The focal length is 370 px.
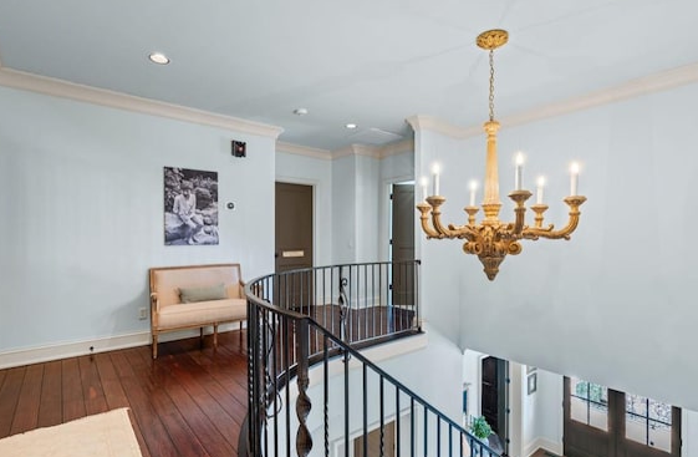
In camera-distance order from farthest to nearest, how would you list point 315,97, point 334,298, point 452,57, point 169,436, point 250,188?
point 334,298 → point 250,188 → point 315,97 → point 452,57 → point 169,436

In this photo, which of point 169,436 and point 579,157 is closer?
point 169,436

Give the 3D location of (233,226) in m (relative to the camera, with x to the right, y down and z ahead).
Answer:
(-1.49, -0.03, 4.74)

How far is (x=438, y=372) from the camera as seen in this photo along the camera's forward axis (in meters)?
4.98

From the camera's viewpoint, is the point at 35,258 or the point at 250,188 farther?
the point at 250,188

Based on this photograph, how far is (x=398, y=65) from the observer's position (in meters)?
3.32

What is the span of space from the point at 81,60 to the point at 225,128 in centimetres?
168

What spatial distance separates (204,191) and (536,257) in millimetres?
4128

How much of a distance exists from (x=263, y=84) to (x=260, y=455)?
3.20 m

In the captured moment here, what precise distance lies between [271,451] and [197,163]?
10.7ft

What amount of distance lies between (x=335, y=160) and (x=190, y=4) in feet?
13.7

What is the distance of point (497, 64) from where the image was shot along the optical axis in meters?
3.31

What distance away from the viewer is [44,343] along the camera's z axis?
357 centimetres

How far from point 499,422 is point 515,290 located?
4.67 meters

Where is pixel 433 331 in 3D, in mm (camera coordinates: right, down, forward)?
(1129, 1383, 4880)

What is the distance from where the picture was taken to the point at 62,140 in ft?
12.1

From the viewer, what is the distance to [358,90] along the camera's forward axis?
152 inches

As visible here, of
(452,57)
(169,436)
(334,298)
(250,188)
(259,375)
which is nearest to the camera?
(259,375)

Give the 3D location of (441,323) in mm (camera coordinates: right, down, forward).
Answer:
(1248, 1287, 4960)

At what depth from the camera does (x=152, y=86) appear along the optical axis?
12.2 ft

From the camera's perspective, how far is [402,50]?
120 inches

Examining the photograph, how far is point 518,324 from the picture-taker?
15.1 ft

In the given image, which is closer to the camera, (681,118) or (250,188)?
(681,118)
